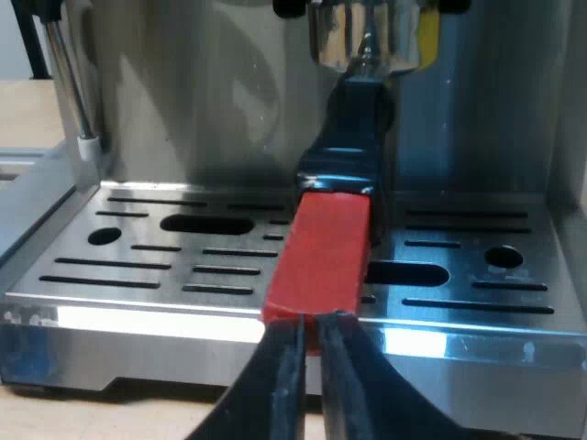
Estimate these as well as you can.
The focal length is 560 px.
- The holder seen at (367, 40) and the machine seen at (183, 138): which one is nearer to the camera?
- The holder.
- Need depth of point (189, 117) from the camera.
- Roughly 0.345 m.
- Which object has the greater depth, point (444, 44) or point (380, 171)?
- Point (444, 44).
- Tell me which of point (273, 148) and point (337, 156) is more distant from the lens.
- Point (273, 148).
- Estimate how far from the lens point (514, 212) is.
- Roughly 0.321 m.
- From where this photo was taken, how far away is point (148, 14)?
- Roughly 0.318 m.
